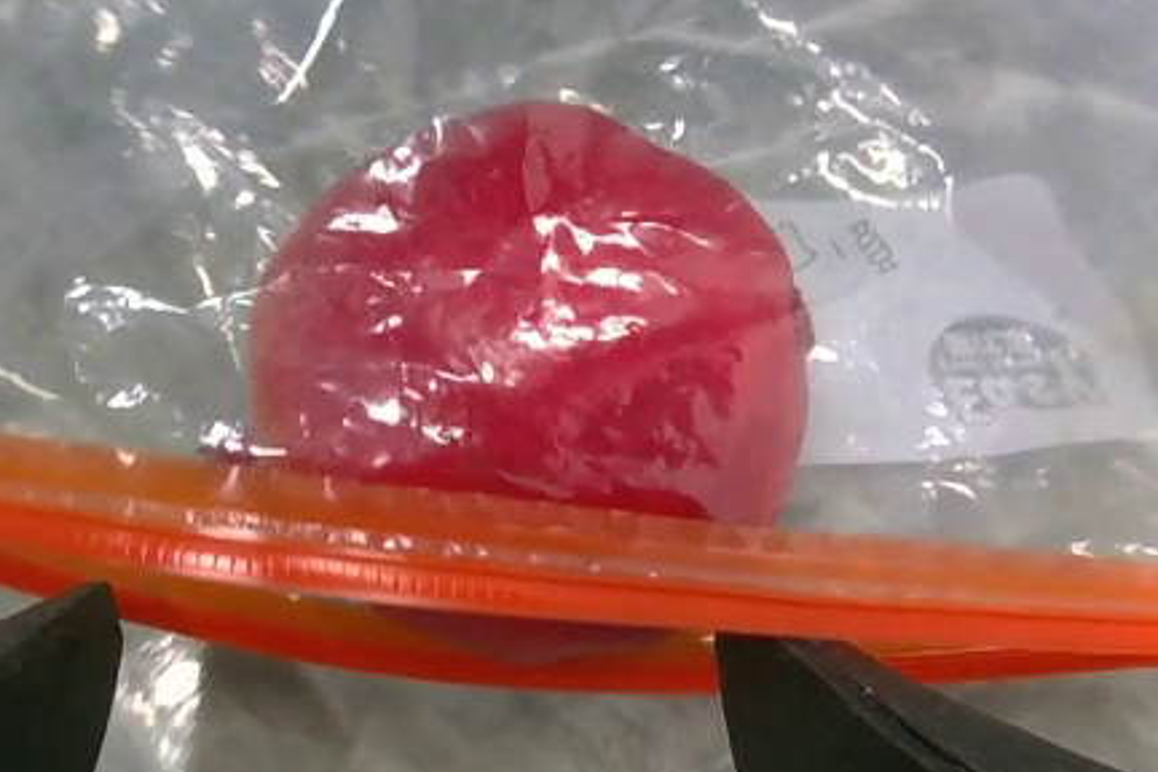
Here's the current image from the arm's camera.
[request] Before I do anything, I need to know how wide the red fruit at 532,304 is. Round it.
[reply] ~3 inches
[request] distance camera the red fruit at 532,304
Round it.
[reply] ~5 inches
